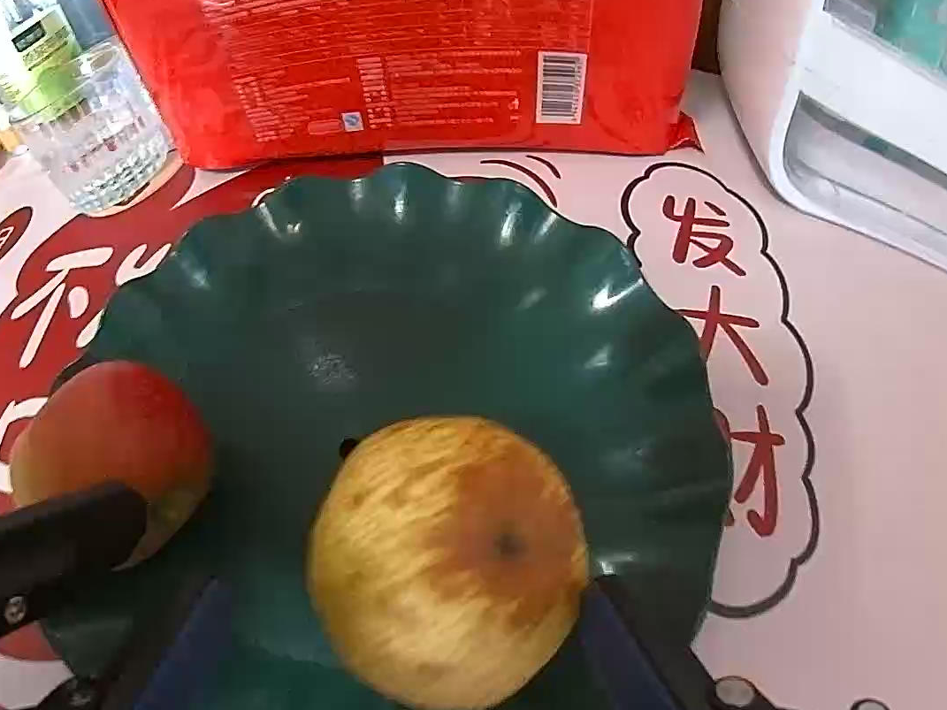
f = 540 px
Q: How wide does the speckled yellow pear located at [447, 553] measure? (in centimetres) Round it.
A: 6 cm
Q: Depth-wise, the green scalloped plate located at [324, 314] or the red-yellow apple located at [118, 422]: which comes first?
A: the red-yellow apple
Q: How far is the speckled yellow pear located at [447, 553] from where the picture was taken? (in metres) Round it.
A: 0.10 m
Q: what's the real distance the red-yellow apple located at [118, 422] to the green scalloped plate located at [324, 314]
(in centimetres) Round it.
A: 9 cm
